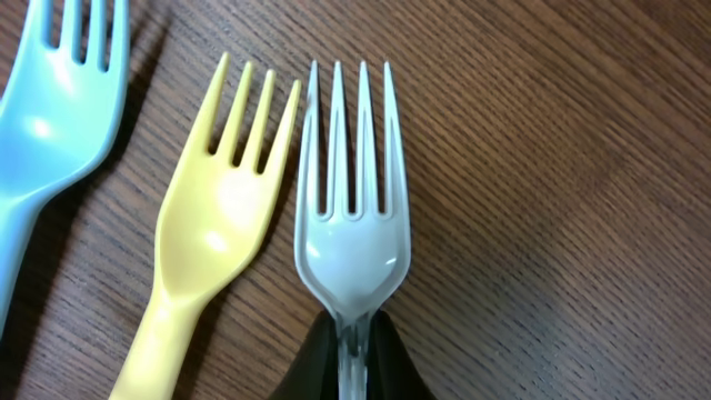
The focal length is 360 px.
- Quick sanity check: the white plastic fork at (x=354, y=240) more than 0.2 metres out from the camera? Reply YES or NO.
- NO.
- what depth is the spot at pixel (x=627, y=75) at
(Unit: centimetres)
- About 9.9 centimetres from the camera.
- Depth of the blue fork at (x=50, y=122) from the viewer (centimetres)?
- Depth: 8.6 centimetres.
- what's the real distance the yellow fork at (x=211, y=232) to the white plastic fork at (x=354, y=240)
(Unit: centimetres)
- It comes to 3.7 centimetres.
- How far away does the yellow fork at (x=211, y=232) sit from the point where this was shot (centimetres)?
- Looks like 9.2 centimetres.
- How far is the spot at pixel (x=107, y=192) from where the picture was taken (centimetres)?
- 9.3 centimetres.
